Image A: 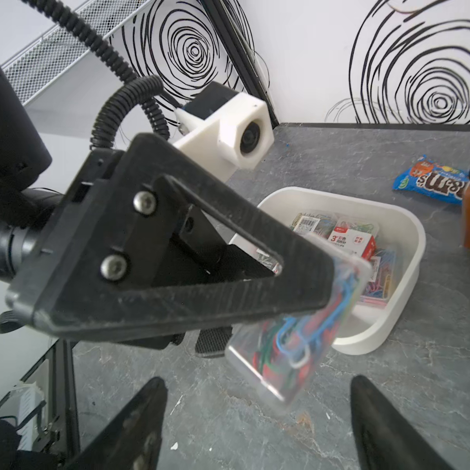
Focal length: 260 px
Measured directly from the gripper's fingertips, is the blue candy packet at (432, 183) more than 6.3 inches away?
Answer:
Yes.
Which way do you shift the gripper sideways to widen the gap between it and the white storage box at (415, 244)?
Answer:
left
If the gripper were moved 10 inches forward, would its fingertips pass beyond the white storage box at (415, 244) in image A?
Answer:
Yes.
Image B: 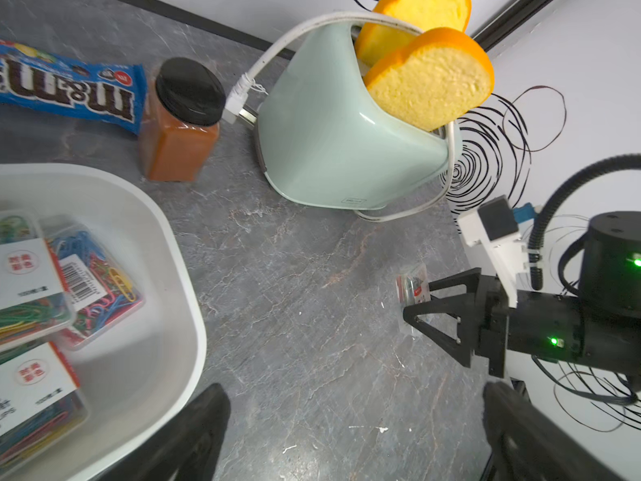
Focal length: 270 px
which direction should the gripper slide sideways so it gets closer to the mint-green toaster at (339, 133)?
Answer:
left
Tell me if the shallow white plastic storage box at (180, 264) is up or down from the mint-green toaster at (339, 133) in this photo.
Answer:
down
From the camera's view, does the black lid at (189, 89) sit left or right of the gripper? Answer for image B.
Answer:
left
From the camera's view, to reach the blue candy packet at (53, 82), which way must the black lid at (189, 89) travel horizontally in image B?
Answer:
left
